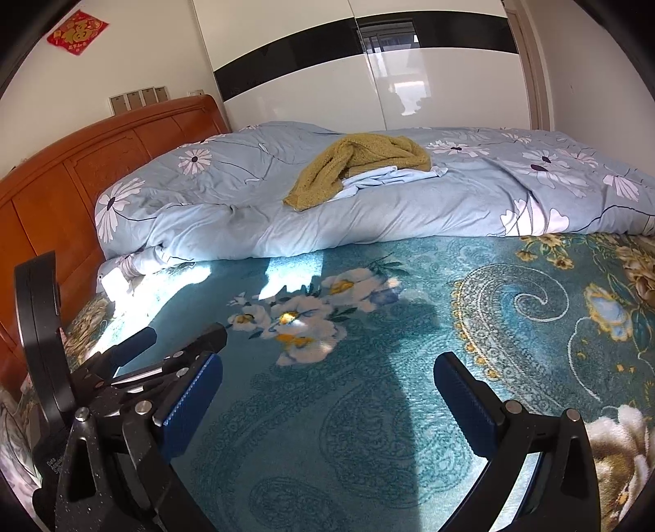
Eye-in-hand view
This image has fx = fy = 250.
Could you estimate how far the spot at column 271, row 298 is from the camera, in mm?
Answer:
The camera is 336 mm from the spot at column 271, row 298.
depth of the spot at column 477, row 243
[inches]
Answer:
It's roughly 11.8 in from the lens.
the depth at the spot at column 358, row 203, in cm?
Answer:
I'd say 37.2 cm.
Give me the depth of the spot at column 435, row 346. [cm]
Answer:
20.6 cm from the camera.
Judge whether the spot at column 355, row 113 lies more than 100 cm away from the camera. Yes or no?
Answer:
yes
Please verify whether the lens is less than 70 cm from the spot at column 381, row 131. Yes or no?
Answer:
no
